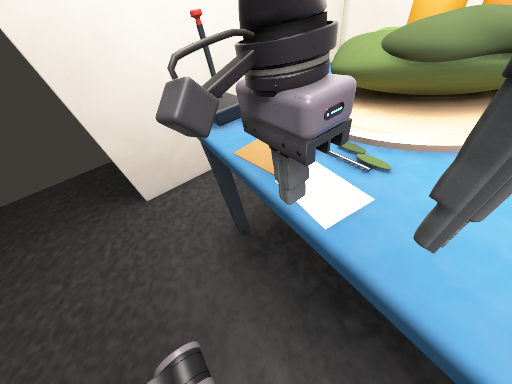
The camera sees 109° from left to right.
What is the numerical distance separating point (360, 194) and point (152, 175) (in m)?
1.53

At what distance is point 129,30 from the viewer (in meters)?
1.00

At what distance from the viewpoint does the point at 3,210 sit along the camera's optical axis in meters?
1.85

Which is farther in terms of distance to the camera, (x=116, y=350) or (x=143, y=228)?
(x=143, y=228)

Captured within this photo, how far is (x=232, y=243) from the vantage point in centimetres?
111.8

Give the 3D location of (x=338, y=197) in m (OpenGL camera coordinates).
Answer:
(0.137, -0.009, -0.305)

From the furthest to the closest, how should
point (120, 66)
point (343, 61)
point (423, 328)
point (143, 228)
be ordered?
point (143, 228), point (120, 66), point (343, 61), point (423, 328)

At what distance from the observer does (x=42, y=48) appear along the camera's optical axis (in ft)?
2.88

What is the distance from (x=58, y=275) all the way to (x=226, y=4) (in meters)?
2.03

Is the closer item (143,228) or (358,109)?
(358,109)

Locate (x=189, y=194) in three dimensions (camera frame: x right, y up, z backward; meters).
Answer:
(-0.552, -0.021, -1.526)

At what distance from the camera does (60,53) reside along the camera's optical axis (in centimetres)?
91.6

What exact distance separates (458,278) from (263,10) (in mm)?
305

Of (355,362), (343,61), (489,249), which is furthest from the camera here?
(355,362)

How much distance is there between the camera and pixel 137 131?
1.26m

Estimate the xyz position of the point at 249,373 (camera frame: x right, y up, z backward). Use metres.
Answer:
(-0.025, -0.688, -0.697)

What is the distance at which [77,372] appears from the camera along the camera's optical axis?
790 mm

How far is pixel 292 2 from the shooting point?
0.09m

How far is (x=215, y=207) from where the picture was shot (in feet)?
4.48

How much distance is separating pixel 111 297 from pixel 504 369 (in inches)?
54.29

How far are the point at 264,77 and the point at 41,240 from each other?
217.7 cm

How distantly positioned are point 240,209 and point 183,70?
1.01 metres

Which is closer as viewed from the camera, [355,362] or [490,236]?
[490,236]
